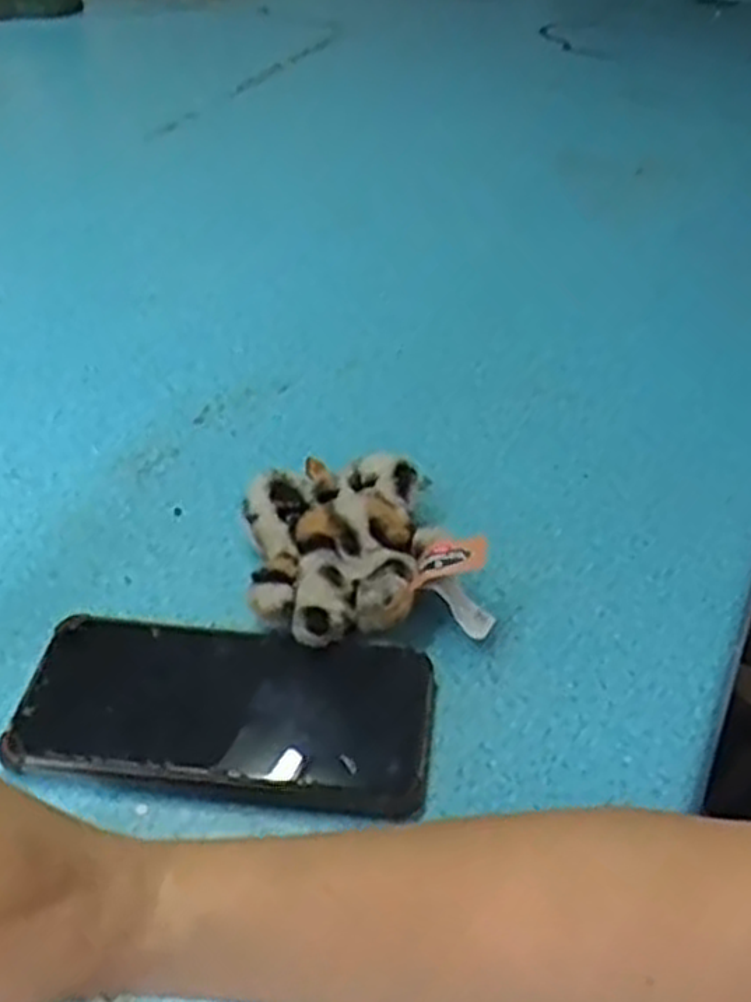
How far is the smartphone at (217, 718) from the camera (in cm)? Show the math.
Edges: (22, 696), (431, 737)
Physical size across the view ≈ 17.2 cm
Size in the image = √((431 − 22)² + (737 − 696)²) = 411 px
Focal length ≈ 1020 px
Depth = focal length × physical size / size in the image = 1020 × 17.2 / 411 = 42.7 cm
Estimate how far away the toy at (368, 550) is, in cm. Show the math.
Edges: (252, 542), (487, 542)
Physical size across the view ≈ 11.4 cm
Size in the image = 487 − 252 = 235 px
Depth = focal length × physical size / size in the image = 1020 × 11.4 / 235 = 49.5 cm
